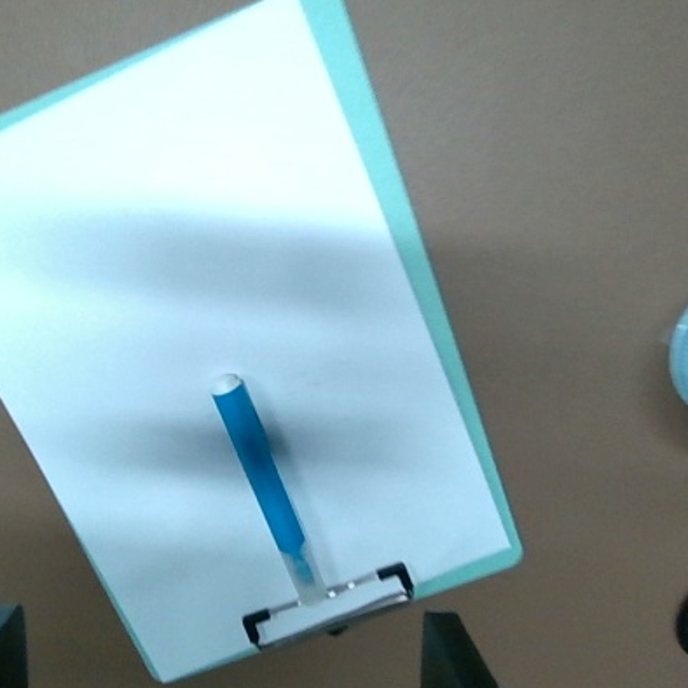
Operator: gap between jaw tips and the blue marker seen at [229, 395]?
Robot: around 0.176 meters
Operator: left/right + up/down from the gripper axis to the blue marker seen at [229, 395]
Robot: 0.010 meters left and 0.033 meters up
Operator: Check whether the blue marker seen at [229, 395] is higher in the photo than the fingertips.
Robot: yes
